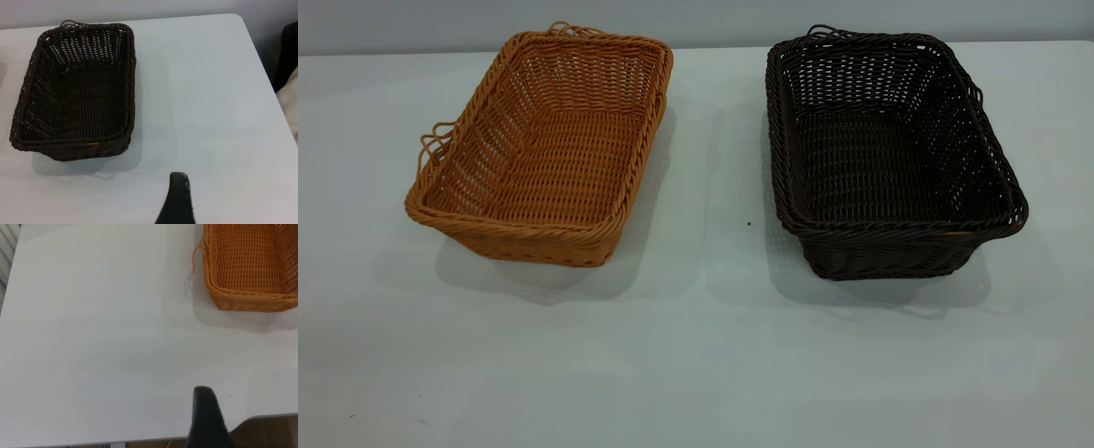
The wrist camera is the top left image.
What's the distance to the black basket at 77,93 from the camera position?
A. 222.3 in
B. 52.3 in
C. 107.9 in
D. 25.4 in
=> D
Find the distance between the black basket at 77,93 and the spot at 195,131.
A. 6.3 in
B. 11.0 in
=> B
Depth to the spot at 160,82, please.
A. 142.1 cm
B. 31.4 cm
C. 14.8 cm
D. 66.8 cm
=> D
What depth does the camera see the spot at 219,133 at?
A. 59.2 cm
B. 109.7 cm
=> A
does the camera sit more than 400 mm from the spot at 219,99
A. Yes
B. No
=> A
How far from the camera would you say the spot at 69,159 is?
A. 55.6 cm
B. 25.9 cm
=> A
